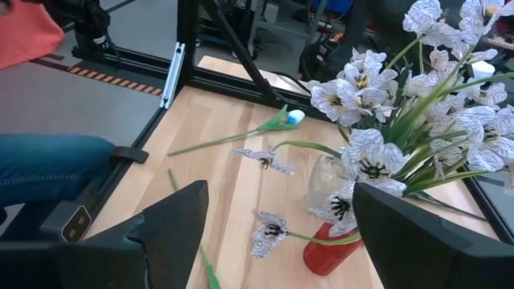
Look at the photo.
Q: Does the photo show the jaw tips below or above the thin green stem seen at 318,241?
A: The jaw tips appear above the thin green stem seen at 318,241 in the photo.
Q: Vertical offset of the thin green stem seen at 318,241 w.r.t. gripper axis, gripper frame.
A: Offset is 185 millimetres down.
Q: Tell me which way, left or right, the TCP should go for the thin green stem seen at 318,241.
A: The answer is right.
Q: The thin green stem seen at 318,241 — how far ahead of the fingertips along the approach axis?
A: 183 millimetres along the approach axis.
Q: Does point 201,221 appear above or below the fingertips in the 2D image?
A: Point 201,221 appears below the fingertips in the 2D image.
